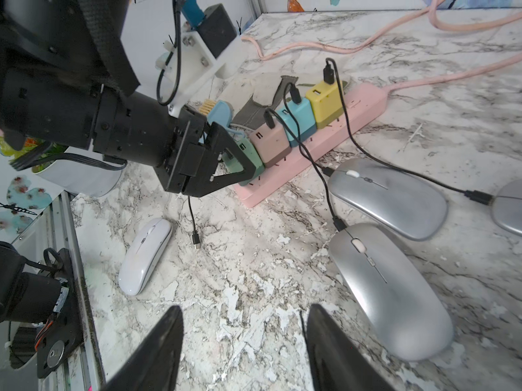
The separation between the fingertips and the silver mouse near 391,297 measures 16.4 centimeters.
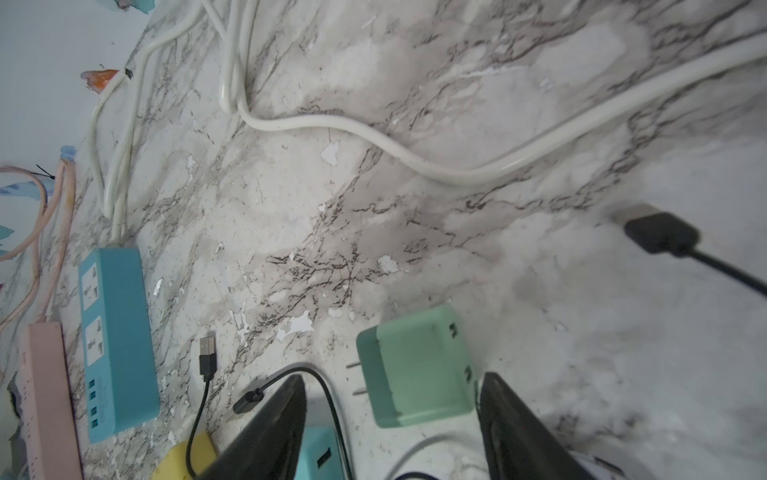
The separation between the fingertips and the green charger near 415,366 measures 1.8 centimeters.
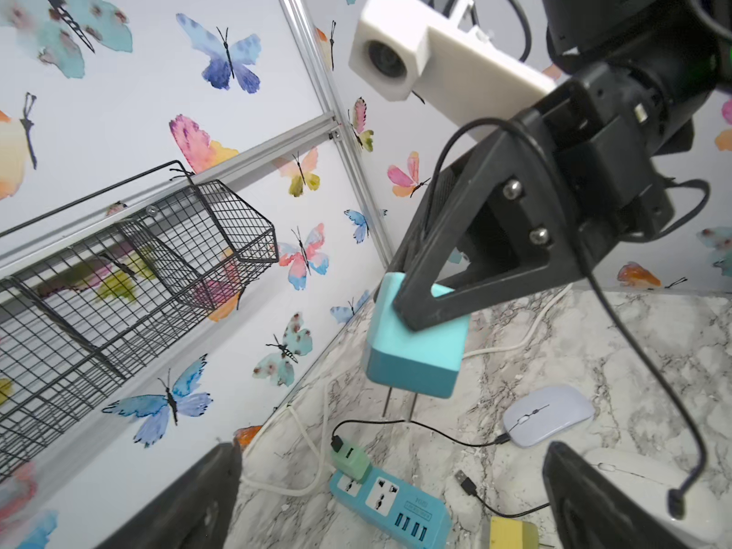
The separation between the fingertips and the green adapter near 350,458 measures 33.1 centimeters.
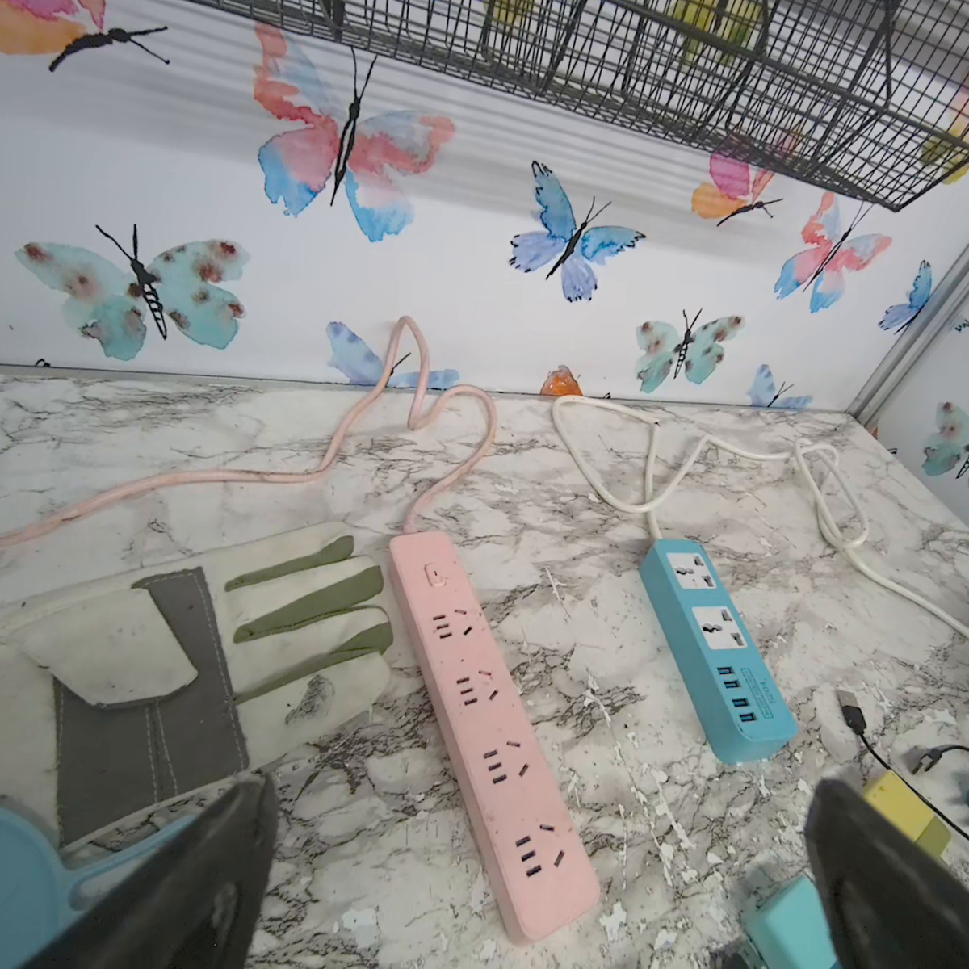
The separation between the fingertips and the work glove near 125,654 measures 28.8 centimeters.
